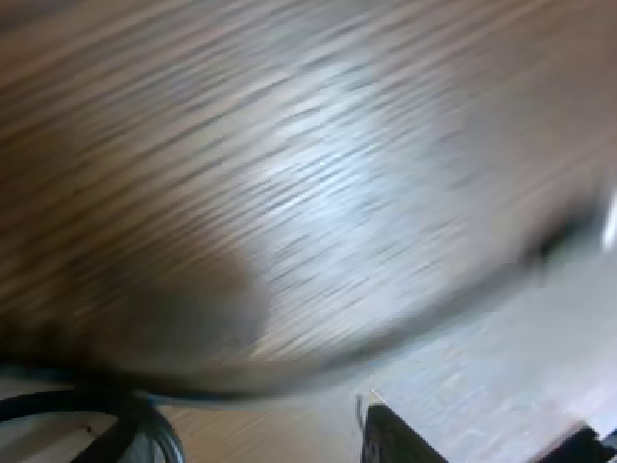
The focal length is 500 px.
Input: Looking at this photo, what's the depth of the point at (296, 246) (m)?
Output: around 0.091 m
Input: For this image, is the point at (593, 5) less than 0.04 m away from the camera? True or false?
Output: false
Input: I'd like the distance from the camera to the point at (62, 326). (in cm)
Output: around 7.3 cm
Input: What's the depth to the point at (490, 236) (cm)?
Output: around 12.6 cm
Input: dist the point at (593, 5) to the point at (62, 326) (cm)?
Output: around 11.1 cm
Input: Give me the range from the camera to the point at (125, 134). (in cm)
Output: around 6.3 cm
